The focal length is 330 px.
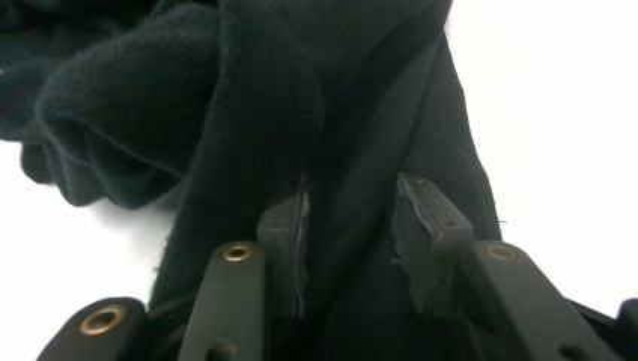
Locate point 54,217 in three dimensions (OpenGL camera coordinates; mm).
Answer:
(-108, -15, -132)

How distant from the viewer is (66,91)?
0.073 metres

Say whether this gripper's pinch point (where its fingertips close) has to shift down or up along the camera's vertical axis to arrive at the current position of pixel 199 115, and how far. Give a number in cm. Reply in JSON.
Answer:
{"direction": "up", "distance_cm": 2.4}

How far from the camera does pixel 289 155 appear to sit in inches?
3.80

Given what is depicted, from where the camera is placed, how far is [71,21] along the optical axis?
0.152 meters

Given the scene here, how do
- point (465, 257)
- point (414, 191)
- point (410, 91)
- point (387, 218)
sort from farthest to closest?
point (410, 91) → point (387, 218) → point (414, 191) → point (465, 257)

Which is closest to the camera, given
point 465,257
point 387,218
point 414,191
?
point 465,257

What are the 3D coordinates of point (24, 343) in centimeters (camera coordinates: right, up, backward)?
(-9.9, -5.5, -10.9)

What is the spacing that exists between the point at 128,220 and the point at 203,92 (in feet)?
0.261

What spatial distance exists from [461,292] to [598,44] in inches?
7.17

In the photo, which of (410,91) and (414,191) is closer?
(414,191)

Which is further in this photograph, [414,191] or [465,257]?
[414,191]

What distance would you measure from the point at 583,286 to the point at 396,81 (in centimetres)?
10.9

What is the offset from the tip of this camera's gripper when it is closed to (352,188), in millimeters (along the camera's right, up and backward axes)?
(2, 4, -5)

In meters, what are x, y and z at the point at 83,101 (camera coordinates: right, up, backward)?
(-0.052, 0.017, -0.071)

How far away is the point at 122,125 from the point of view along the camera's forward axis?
74 mm

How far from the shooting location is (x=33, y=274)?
122 millimetres

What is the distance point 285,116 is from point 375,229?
0.172ft

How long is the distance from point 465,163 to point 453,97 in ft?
0.134

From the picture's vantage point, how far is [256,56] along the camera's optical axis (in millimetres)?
79

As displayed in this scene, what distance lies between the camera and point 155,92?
75 mm

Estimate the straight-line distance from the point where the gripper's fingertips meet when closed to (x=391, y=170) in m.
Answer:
0.022

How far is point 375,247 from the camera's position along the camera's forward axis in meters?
0.114

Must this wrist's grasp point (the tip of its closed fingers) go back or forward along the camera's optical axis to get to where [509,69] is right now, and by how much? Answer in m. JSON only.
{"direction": "forward", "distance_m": 0.053}

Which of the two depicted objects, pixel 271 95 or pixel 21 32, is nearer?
pixel 271 95

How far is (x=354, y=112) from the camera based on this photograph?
132mm

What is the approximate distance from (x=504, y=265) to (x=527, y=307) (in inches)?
0.43
